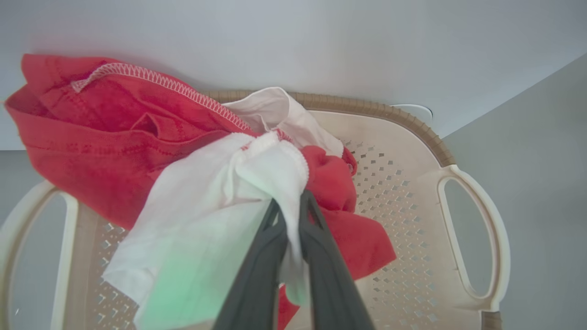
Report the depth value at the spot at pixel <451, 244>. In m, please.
0.171m
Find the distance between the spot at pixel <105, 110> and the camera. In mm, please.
156mm
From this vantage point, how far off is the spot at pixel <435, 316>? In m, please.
0.170m
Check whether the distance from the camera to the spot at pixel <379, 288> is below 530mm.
Yes
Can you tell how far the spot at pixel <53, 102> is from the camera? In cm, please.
14.5cm
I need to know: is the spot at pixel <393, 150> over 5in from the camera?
Yes
